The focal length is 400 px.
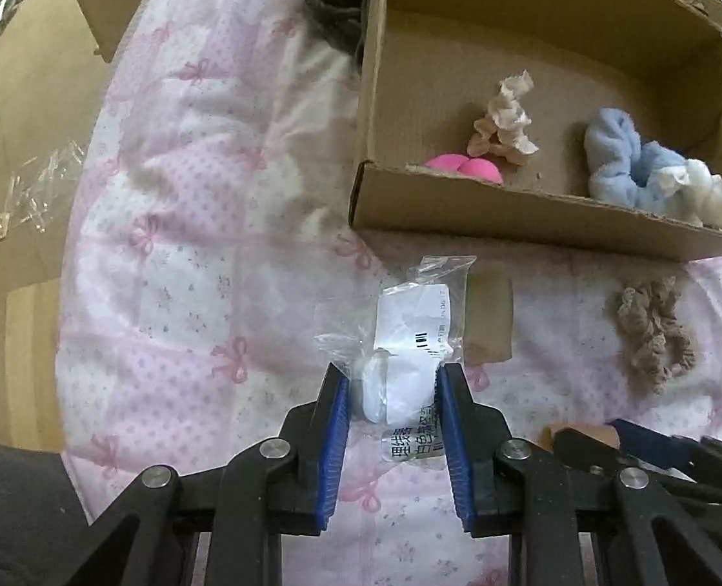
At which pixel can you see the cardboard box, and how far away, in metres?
[528, 216], 0.169 metres

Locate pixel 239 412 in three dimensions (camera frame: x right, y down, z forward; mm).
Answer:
(-62, 61, 188)

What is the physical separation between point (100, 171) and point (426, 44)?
0.262 meters

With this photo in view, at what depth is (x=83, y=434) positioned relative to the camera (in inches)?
6.56

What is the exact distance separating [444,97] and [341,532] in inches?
10.45

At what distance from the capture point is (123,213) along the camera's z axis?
0.219m

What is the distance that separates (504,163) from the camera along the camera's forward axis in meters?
0.240

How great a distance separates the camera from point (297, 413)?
0.327ft

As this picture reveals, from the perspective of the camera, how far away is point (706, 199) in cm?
17.5

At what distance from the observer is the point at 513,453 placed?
0.076m

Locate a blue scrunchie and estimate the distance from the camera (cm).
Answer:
(624, 166), 21.6 cm

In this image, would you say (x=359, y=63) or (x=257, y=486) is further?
(x=359, y=63)

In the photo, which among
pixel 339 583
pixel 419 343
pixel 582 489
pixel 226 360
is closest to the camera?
pixel 582 489

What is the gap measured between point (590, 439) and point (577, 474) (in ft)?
0.415

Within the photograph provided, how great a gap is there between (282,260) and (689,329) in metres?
0.271

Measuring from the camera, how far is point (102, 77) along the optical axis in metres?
0.851

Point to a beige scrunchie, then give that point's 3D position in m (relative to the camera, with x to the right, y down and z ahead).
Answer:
[503, 117], at (0.082, -0.102, 0.205)

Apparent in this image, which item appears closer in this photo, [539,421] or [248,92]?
[539,421]

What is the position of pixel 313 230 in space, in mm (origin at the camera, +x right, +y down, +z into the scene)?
(-26, -34, 214)

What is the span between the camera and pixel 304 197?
21.9cm

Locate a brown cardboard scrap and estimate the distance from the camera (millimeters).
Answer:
(489,314), 201 millimeters
